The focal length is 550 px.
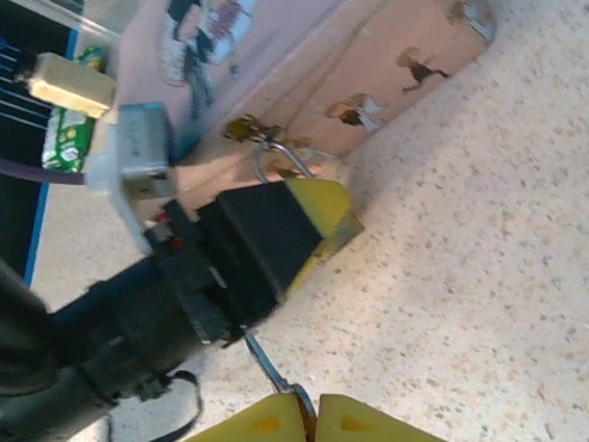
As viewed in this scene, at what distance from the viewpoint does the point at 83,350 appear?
245 mm

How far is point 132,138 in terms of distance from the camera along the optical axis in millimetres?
276

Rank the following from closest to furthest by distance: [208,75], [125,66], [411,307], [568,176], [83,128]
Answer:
[568,176]
[411,307]
[208,75]
[125,66]
[83,128]

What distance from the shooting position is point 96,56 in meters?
0.708

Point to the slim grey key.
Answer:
[271, 371]

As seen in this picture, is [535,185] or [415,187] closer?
[535,185]

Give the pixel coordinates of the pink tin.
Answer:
(317, 7)

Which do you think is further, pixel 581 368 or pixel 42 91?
pixel 42 91

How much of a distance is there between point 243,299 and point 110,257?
1.142 ft

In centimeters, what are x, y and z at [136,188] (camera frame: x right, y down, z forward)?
(-7.9, -1.6, 27.6)

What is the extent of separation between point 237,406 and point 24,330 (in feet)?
0.573

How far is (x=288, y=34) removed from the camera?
0.264m

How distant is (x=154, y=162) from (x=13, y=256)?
2.057ft

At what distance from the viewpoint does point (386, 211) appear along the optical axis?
304 mm

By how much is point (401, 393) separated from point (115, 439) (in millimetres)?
303

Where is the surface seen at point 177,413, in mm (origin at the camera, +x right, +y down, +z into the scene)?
(-87, 143, 408)

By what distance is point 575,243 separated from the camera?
22.3 centimetres

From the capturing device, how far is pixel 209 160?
0.313 metres

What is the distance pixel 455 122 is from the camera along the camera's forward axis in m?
0.283
